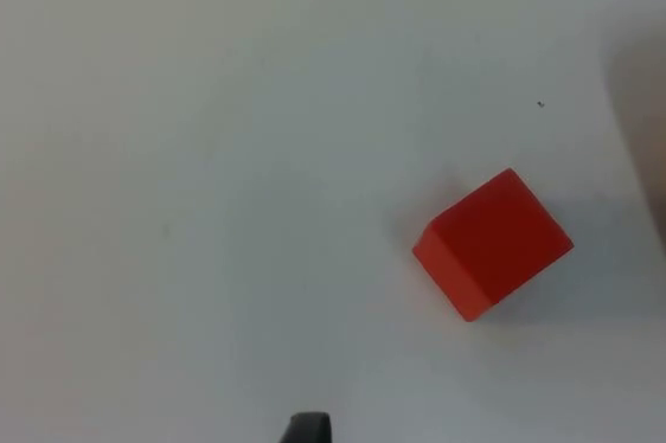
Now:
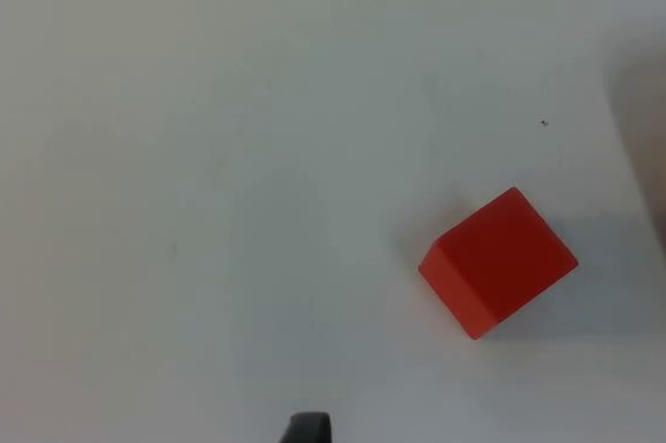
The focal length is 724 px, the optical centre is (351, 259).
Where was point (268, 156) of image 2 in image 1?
[260, 138]
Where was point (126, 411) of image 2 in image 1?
[116, 395]
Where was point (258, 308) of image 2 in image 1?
[251, 291]
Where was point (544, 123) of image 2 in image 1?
[540, 106]
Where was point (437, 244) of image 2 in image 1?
[432, 226]
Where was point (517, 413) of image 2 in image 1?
[511, 397]
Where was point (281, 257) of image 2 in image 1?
[273, 240]
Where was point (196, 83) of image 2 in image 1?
[186, 62]
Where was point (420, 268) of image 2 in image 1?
[414, 250]
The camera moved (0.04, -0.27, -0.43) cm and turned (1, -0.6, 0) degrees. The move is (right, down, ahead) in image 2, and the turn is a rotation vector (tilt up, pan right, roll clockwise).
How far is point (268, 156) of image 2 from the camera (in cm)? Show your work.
Match in image 1: (260, 138)
Lens distortion: small
Corrected for the turn = (260, 138) rotated by (-1, 0.6, 0) degrees = (268, 151)
Parallax in y = 151 - 156 = -5 px, too small to triangulate
Depth ≈ 39.2 cm
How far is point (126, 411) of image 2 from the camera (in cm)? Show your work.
Match in image 1: (116, 395)
Lens distortion: small
Corrected for the turn = (116, 395) rotated by (-1, 0.6, 0) degrees = (124, 408)
Parallax in y = 408 - 411 = -3 px, too small to triangulate
Depth ≈ 34.6 cm
